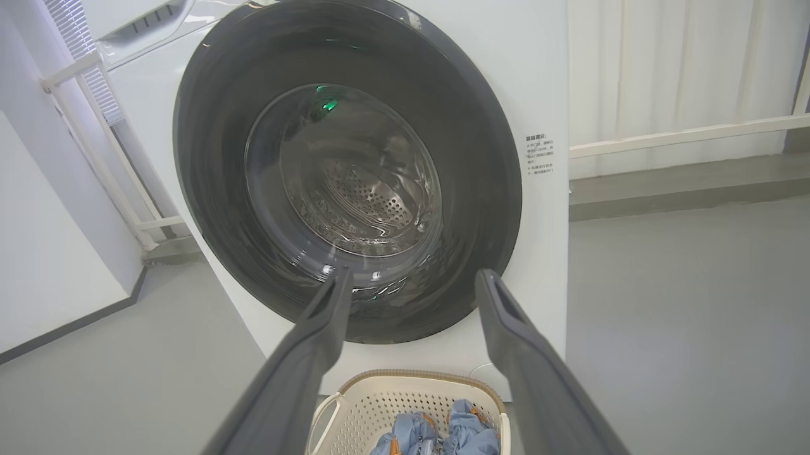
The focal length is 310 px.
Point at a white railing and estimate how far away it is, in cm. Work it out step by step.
Location: (88, 62)
Opposite edges: (68, 66), (161, 226)
Apparent size = √((161 − 68)² + (226 − 66)²) = 185 px
Actual size ≈ 76.1 cm
Distance = focal length × actual size / apparent size = 310 × 76.1 / 185 = 127.5 cm
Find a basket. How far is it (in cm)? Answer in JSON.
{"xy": [383, 394], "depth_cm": 53.7}
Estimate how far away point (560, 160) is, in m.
0.338
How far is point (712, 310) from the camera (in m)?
0.631
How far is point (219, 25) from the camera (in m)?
0.327
